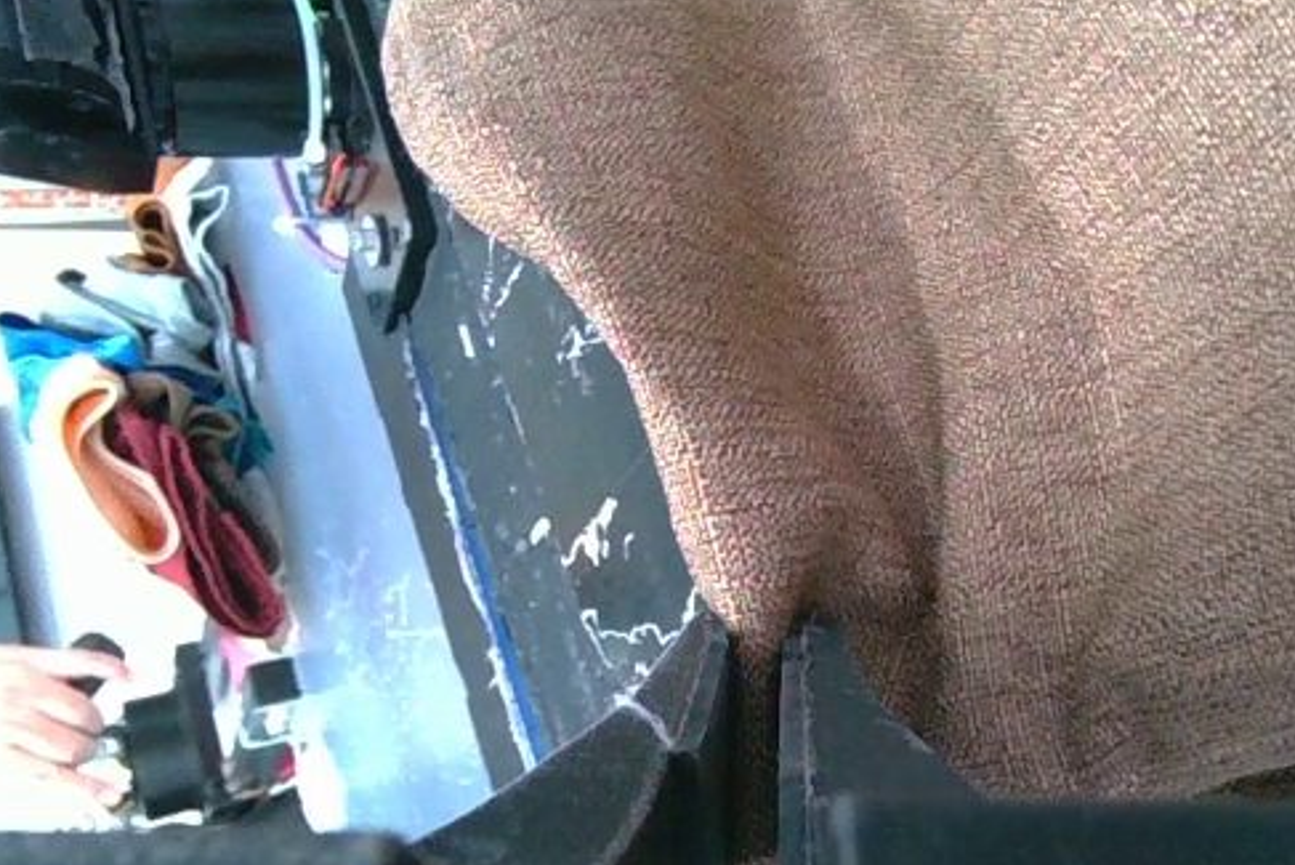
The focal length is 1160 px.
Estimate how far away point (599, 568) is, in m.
0.310
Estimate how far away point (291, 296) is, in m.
0.575
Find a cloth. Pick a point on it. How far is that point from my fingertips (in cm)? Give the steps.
Where the fingertips would meet: at (757, 635), depth ≈ 14.9 cm
Cloth: at (216, 568), depth ≈ 65.8 cm
Forward = object depth - fingertip depth = 65.8 - 14.9 = 50.9 cm
Right of the fingertips ≈ -33.7 cm
Down from the fingertips ≈ 2.2 cm
Straight-line distance = sqrt(forward^2 + right^2 + down^2) = sqrt(50.9^2 + (-33.7)^2 + 2.2^2) = 61.1 cm
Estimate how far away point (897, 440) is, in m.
0.157
